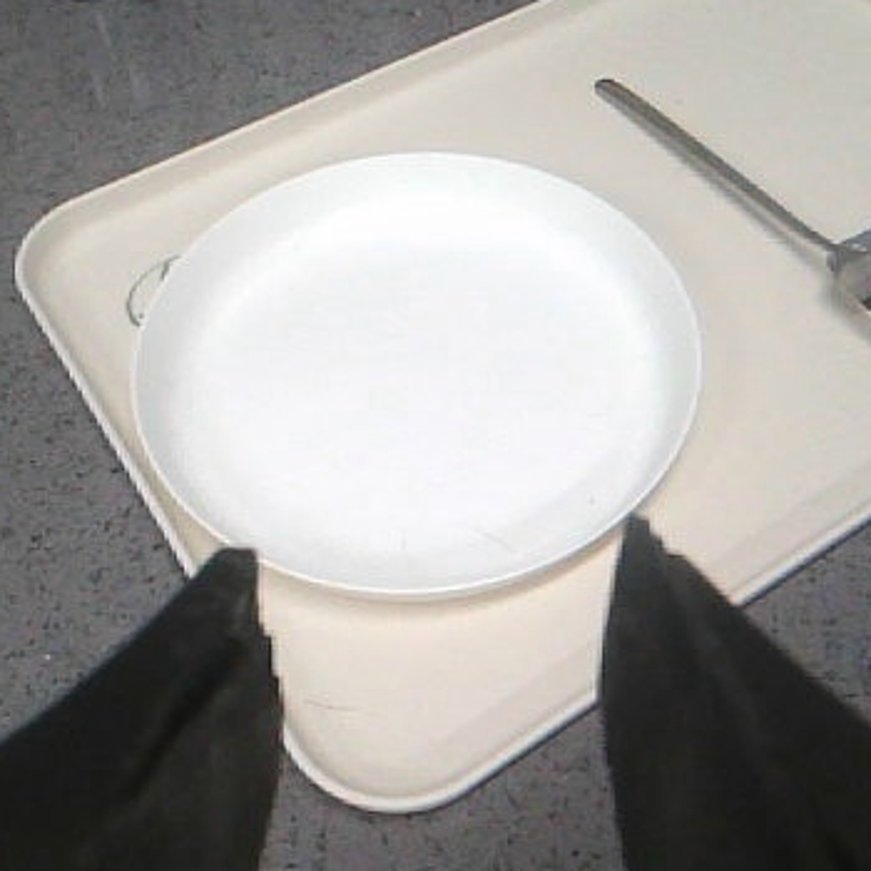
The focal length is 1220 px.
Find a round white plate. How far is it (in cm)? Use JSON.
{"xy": [416, 372], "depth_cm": 41.0}
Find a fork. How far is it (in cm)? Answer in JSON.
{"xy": [864, 267], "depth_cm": 41.5}
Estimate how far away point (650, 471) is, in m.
0.368
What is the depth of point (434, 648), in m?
0.348
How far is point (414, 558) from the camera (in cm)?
36.1
